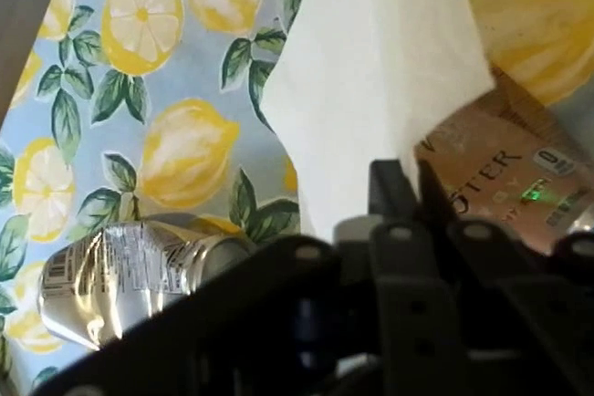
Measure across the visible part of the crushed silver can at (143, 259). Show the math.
Actual span ~ 12.1 cm
Opposite edges: (43, 323), (204, 222)
Span in the image = sqrt((204 - 43)**2 + (323 - 222)**2) = 190 px
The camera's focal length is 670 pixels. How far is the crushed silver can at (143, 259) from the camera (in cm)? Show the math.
Distance = focal length * actual span / span in the image = 670 * 12.1 / 190 = 42.7 cm
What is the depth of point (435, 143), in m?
0.290
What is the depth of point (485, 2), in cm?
32.7
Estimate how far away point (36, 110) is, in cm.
51.8
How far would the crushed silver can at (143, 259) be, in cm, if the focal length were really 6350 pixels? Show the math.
Distance = focal length * actual span / span in the image = 6350 * 12.1 / 190 = 404.4 cm
